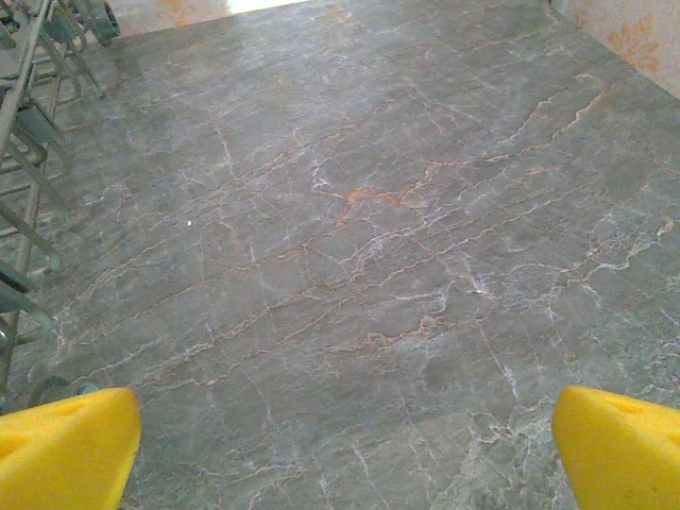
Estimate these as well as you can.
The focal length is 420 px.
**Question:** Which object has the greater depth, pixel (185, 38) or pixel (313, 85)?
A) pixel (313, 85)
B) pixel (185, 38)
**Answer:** B)

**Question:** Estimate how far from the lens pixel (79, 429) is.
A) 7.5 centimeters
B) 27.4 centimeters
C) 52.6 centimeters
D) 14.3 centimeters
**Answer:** A)

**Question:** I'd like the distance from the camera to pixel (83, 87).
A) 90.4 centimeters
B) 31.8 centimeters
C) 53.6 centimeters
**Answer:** B)

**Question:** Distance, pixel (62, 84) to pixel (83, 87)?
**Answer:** 2.1 centimeters

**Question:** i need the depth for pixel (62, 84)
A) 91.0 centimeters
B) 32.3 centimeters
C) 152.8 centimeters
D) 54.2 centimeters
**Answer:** B)

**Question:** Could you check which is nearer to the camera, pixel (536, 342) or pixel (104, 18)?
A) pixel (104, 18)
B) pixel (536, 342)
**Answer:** B)

